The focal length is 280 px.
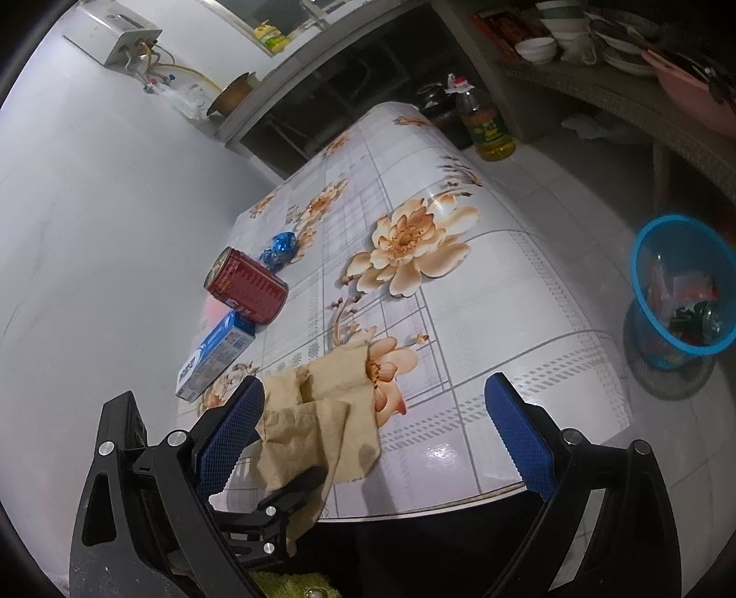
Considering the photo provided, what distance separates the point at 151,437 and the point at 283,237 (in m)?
0.44

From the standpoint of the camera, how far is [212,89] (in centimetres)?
100.3

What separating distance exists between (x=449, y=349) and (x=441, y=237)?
0.09 metres

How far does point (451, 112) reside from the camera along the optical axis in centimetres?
90.6

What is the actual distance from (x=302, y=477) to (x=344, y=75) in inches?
58.20

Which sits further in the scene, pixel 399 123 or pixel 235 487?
pixel 399 123

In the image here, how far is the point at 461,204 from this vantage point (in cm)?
22.3

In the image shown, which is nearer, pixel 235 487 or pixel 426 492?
pixel 426 492

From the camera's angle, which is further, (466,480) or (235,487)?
(235,487)

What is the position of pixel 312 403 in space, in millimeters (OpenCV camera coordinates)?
(-45, 71, 186)

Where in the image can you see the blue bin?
(681, 295)

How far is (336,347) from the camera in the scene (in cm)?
23.3

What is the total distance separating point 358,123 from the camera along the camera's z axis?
0.59m

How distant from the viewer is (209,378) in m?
0.35

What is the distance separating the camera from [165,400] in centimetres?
41.5

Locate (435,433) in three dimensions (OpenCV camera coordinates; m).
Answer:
(0.033, 0.072, 0.143)

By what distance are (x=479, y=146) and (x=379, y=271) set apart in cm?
96.3

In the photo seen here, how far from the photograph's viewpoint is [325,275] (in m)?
0.30
